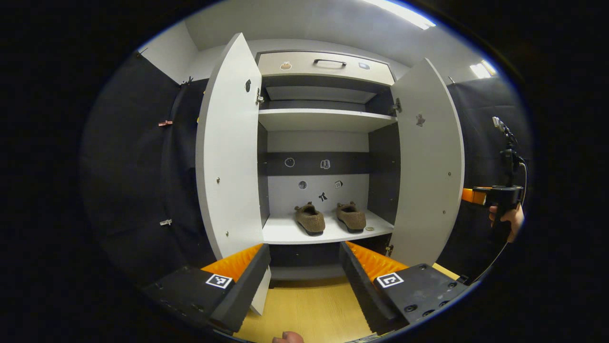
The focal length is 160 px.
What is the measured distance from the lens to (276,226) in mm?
534

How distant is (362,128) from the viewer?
60.8 centimetres

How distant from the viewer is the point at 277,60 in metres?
0.40

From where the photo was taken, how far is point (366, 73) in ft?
1.35

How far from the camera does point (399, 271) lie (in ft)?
0.21

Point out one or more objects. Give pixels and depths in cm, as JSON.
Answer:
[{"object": "black handle", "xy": [328, 61], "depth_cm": 40.5}]

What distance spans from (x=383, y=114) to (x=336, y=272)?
2.409ft

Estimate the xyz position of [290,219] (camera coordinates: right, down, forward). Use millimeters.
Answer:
(-58, 215, 608)

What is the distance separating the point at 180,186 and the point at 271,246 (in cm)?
68.5

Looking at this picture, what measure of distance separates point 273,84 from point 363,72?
343 mm

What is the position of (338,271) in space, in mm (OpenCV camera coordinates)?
(131, 426, 465)

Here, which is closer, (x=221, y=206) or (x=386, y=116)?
(x=221, y=206)

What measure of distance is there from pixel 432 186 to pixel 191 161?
1146 mm

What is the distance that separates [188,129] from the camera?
0.74m

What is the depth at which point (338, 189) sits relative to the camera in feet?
2.33

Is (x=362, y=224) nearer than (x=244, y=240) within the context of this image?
No

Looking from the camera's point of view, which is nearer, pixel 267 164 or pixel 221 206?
pixel 221 206

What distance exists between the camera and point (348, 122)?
1.762 feet
